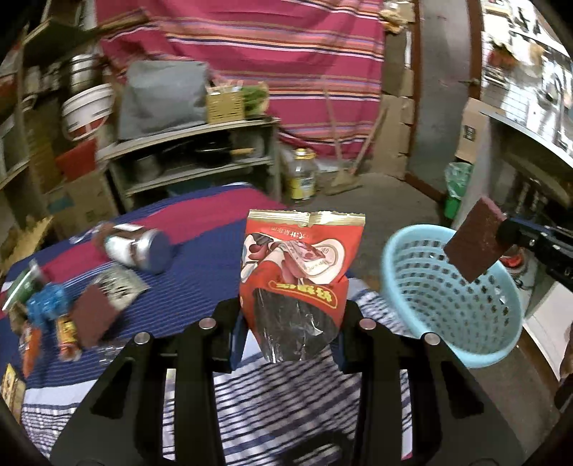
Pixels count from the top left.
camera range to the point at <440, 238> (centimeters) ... 31.5
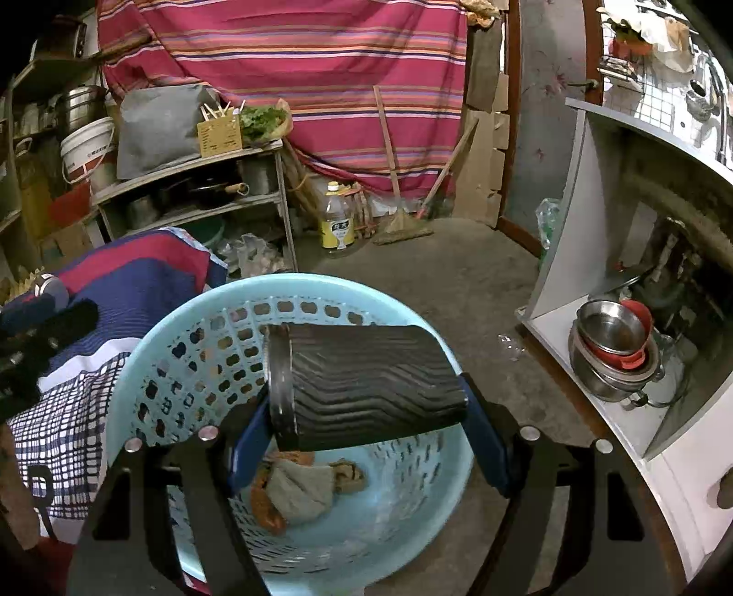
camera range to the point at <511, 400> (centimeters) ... 68.0
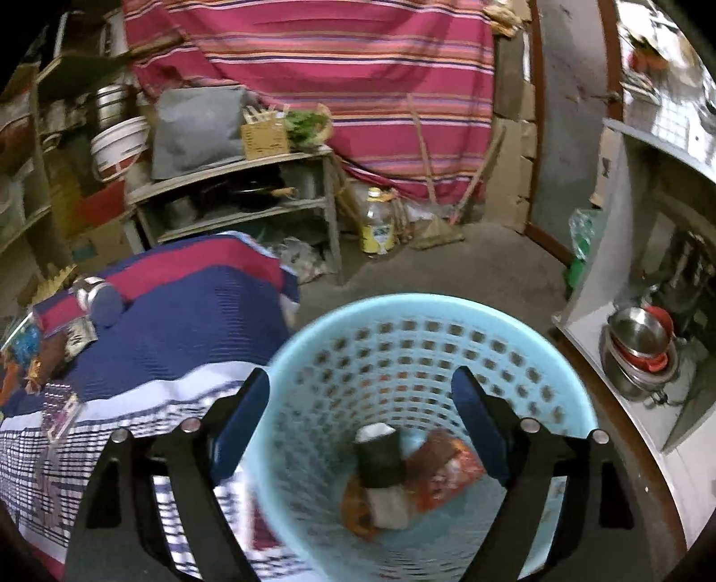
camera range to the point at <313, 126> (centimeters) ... 92.4
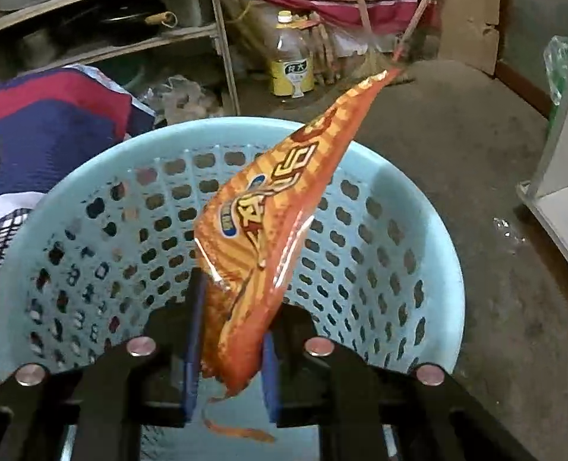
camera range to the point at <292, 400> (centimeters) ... 7.2
